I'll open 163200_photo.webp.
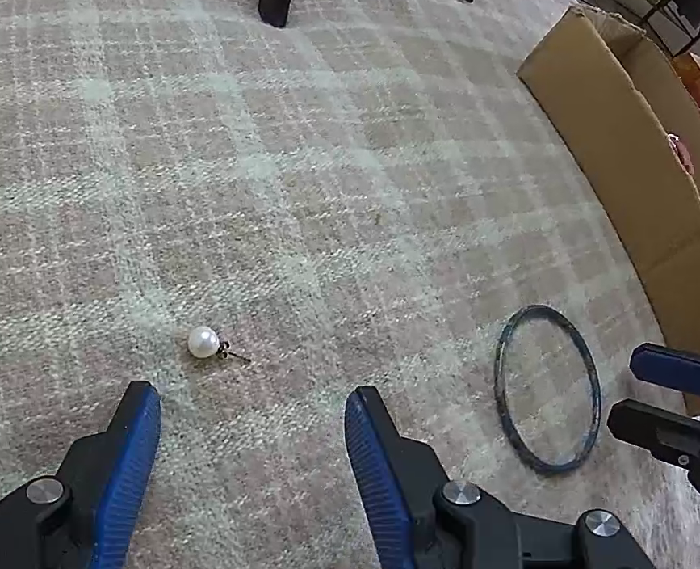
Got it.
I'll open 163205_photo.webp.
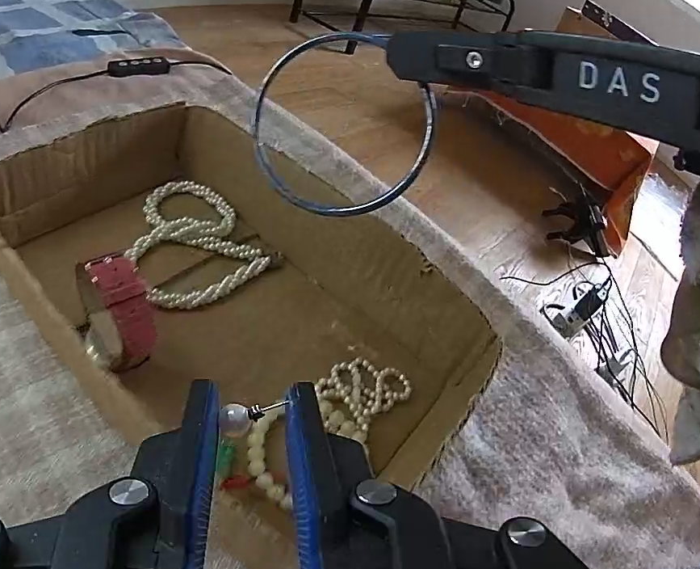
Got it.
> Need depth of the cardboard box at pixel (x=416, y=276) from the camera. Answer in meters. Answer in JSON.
{"answer_m": 0.289}
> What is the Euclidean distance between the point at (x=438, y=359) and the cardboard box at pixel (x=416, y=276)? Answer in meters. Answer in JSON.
{"answer_m": 0.052}
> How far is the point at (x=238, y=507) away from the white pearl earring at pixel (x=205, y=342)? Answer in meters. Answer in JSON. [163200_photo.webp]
{"answer_m": 0.045}
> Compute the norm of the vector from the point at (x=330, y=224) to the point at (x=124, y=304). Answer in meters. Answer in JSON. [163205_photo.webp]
{"answer_m": 0.144}
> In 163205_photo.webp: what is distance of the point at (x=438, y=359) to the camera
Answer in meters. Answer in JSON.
{"answer_m": 0.295}
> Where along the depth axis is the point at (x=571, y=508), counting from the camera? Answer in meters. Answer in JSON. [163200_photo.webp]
{"answer_m": 0.178}
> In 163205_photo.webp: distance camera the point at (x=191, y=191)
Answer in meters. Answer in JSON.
{"answer_m": 0.334}
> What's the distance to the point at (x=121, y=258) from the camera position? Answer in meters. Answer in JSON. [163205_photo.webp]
{"answer_m": 0.210}
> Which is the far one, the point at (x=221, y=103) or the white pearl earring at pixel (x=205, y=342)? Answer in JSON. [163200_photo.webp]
{"answer": "point at (x=221, y=103)"}
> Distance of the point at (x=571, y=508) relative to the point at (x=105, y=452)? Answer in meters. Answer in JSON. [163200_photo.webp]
{"answer_m": 0.181}
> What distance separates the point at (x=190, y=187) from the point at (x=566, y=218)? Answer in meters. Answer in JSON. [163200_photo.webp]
{"answer_m": 0.194}
